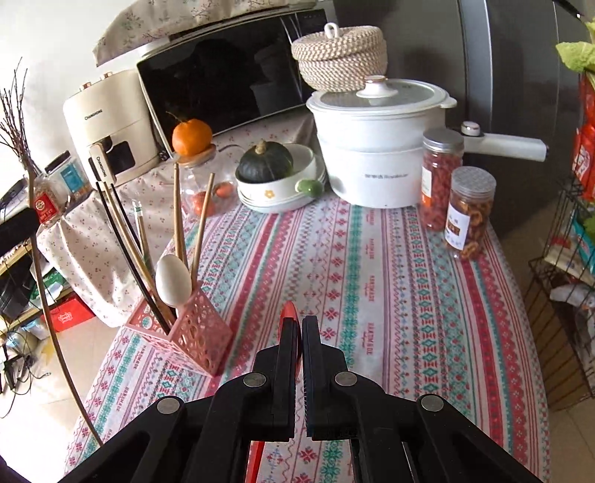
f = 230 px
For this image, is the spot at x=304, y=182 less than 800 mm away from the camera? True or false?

true

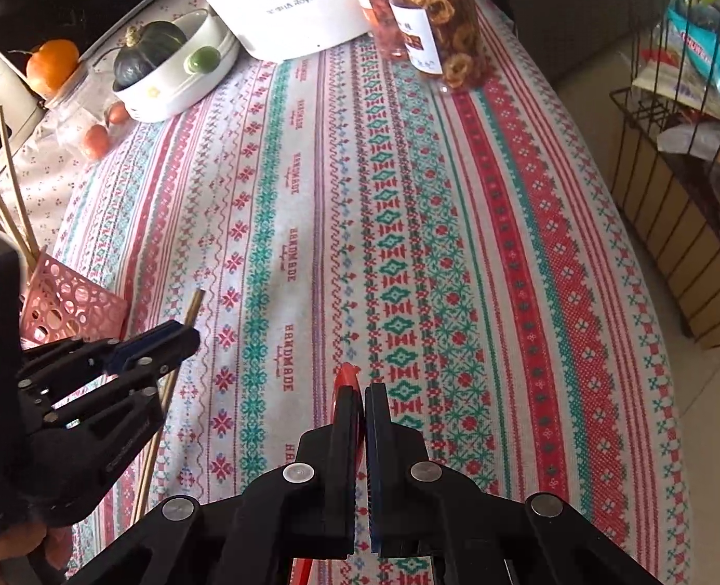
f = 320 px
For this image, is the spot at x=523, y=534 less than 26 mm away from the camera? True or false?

false

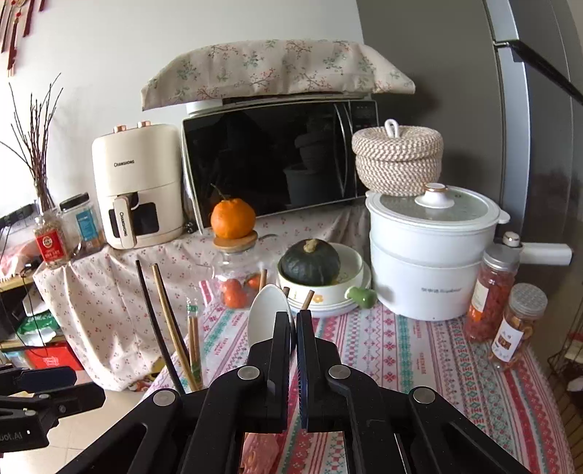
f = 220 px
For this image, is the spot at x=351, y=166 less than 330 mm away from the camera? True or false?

false

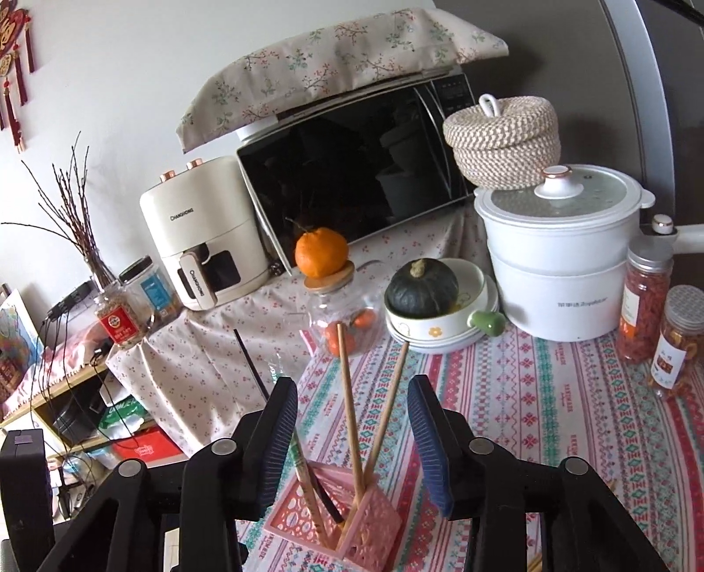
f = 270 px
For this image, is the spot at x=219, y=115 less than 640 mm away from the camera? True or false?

true

